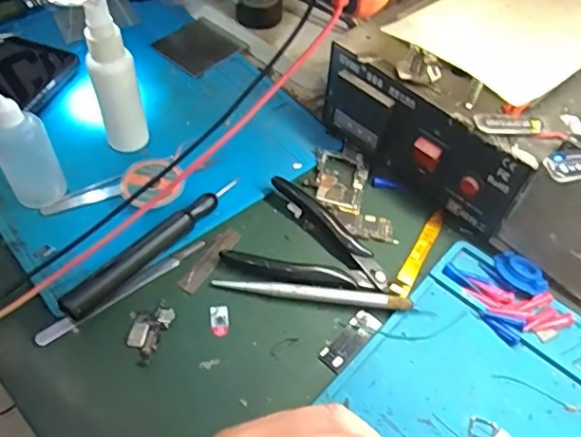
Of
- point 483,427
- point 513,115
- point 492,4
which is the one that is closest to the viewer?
point 483,427

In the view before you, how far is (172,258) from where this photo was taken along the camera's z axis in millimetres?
363

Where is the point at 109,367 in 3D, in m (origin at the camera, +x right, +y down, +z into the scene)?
(-0.107, 0.088, 0.317)

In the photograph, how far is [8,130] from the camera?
33.4 centimetres

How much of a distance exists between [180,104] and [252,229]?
0.445ft

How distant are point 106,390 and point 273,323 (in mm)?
105

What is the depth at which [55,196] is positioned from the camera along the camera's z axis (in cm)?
38.0

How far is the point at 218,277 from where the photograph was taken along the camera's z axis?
355 mm

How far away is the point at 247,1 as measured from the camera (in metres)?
0.466

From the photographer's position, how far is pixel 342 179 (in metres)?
0.411

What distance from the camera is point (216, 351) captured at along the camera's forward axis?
1.074 ft

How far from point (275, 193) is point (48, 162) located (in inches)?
6.24

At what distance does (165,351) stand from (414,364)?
0.151 metres

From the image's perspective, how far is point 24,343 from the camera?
0.322 meters

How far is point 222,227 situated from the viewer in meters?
0.382

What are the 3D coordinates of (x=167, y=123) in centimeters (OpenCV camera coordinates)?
(-9.9, -7.6, 43.2)

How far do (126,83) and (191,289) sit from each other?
0.151 m

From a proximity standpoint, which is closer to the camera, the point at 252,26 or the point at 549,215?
the point at 549,215

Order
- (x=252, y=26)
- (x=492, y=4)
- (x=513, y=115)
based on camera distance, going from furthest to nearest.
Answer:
(x=252, y=26) → (x=492, y=4) → (x=513, y=115)

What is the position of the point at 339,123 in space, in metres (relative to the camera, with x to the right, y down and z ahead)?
(0.037, -0.072, 0.408)

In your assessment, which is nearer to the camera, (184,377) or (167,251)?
(184,377)

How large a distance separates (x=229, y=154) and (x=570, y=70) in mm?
241

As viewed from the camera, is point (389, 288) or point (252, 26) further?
point (252, 26)
